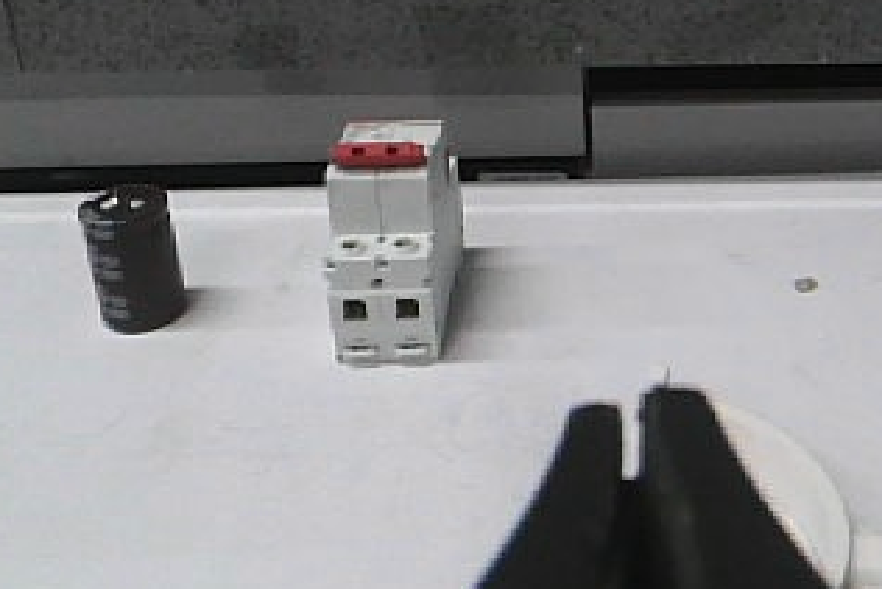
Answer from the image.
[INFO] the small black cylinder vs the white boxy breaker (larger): The white boxy breaker
